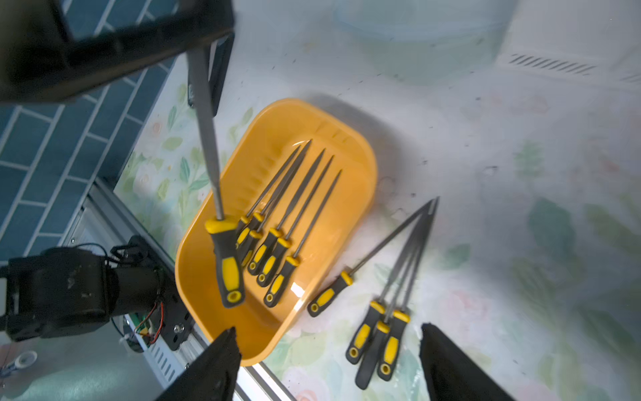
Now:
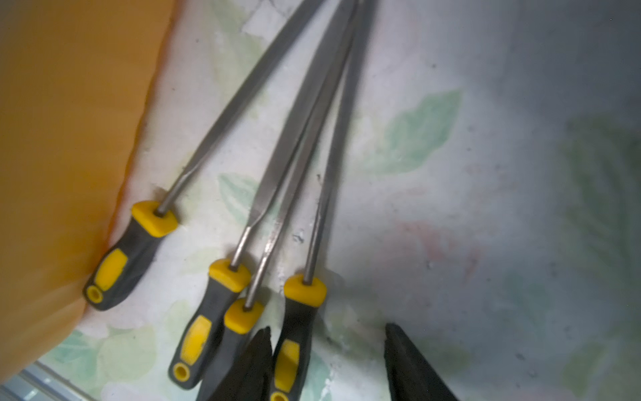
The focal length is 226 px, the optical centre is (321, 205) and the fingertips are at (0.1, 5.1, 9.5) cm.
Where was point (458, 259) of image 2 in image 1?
[478, 308]
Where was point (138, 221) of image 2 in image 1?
[343, 278]
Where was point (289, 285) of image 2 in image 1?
[395, 312]
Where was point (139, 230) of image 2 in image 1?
[342, 281]
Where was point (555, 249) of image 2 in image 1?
[517, 306]
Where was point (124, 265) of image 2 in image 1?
[331, 296]
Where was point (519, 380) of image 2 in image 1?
[517, 376]
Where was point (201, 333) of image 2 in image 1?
[365, 332]
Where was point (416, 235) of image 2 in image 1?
[458, 295]
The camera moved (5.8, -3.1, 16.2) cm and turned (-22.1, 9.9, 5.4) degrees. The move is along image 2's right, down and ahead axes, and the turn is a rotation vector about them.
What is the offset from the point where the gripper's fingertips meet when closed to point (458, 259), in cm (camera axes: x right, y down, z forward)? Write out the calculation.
Match in image 1: (478, 308)
Lens distortion: small, but non-square pixels can throw off triangulation
Estimated depth ≈ 8.5 cm
Right of the camera = (x − centre x) × depth ÷ focal length = (458 − 321) × 8.5 ÷ 226 = 5.2 cm
Down from the camera = (y − centre y) × depth ÷ focal length = (259 − 205) × 8.5 ÷ 226 = 2.0 cm
From the fingertips = (right, down, depth) − fingertips = (5.2, 2.0, 8.5) − (0.1, 5.1, 9.5) = (5.1, -3.1, -1.0) cm
Would closing now pinch that exact spot? no
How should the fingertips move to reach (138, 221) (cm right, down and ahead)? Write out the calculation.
Match in image 1: (343, 278)
Lens distortion: small
Without the rotation = (343, 278) rotated by (22.1, -9.9, -5.4) degrees = (306, 188)
Disparity in x = 306 − 138 = 168 px
Pixels from centre = 306 − 321 = -15 px
Depth = (focal length × move right − pixels from centre × move ahead) ÷ disparity = (226 × 5.8 − (-15) × 16.2) ÷ 168 = (1310.8 − (-243)) ÷ 168 = 1553.8 ÷ 168 = 9.2 cm
Right of the camera = (x − centre x) × depth ÷ focal length = (138 − 321) × 9.2 ÷ 226 = -7.4 cm
Down from the camera = (y − centre y) × depth ÷ focal length = (221 − 205) × 9.2 ÷ 226 = 0.7 cm
From the fingertips = (right, down, depth) − fingertips = (-7.4, 0.7, 9.2) − (0.1, 5.1, 9.5) = (-7.5, -4.4, -0.3) cm
Would closing now pinch that exact spot? no
